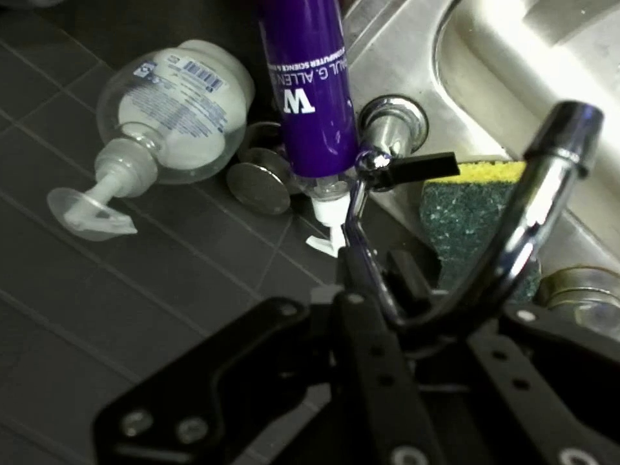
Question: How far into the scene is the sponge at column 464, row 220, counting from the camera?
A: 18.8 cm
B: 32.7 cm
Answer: B

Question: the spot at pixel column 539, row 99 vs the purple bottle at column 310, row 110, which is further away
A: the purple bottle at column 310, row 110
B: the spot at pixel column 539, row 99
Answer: B

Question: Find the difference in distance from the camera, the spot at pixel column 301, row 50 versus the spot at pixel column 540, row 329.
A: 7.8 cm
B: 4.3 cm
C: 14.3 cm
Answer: C

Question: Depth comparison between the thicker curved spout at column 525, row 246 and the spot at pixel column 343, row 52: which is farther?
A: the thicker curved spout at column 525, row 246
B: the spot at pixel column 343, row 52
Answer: B

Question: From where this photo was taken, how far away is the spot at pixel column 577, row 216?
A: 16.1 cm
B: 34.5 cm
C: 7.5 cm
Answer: B

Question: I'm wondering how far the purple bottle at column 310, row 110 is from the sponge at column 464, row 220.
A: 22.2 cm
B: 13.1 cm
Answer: B

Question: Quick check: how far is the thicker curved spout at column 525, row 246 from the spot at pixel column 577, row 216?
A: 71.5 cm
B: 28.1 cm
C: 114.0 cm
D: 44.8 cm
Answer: B

